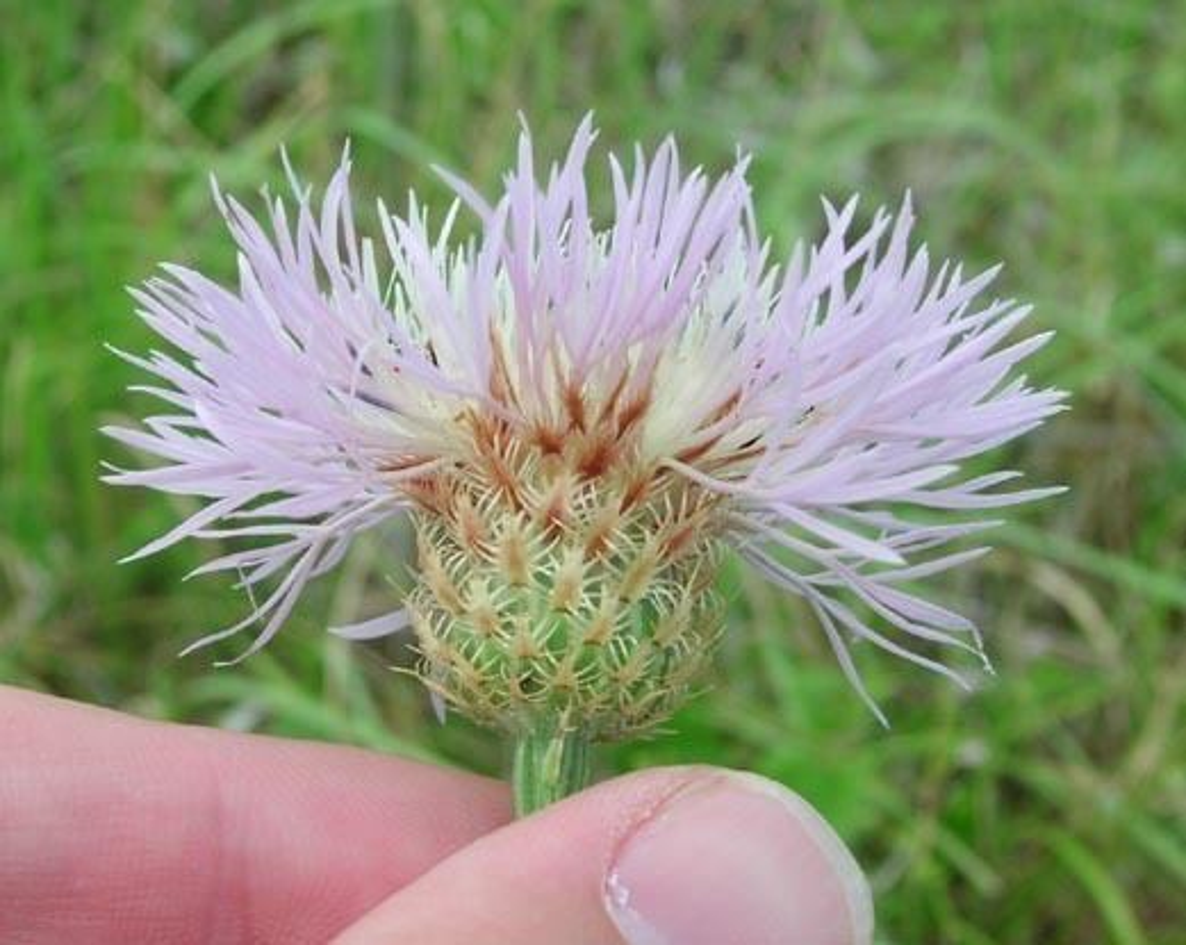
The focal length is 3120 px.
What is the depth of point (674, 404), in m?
0.206
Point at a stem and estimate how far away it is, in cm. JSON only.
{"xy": [549, 768], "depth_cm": 20.5}
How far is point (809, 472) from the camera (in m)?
0.202
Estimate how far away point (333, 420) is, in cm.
20.2
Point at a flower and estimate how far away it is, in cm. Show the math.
Position in the image: (586, 422)
Opposite edges: (114, 429), (1057, 408)
Size in the image = sqrt((1057 - 114)**2 + (429 - 408)**2) = 943 px
Physical size ~ 6.1 cm
Distance from the camera = focal length * physical size / size in the image = 3120 * 6.1 / 943 = 20.2 cm
